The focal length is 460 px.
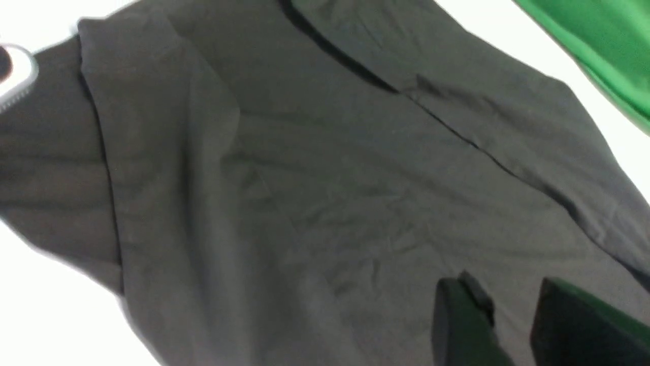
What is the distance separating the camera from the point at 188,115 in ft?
1.301

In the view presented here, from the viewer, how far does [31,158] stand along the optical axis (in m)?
0.350

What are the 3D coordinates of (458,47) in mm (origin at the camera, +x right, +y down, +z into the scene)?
(152, -164, 528)

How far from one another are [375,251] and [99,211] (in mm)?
227

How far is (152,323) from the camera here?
329 millimetres

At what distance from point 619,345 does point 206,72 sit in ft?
1.274

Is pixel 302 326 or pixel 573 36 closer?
pixel 302 326

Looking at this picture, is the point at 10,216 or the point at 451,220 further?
the point at 451,220

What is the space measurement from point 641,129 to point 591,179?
4.93 inches

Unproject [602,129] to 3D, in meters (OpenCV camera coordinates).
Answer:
(0.331, -0.072, 0.551)

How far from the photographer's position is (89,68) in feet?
1.267

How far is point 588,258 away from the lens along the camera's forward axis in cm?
48.1

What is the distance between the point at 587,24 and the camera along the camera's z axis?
0.535 m

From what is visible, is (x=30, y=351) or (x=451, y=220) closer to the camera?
(x=30, y=351)

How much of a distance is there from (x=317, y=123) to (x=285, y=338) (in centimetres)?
19.4

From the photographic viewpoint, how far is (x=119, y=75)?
0.391m

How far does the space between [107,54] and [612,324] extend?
0.413 m

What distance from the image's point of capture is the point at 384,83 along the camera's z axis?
47.1cm

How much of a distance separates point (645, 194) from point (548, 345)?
529 mm

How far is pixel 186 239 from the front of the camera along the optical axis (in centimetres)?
36.1

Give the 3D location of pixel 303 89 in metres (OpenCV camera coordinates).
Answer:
(-0.020, -0.096, 0.440)
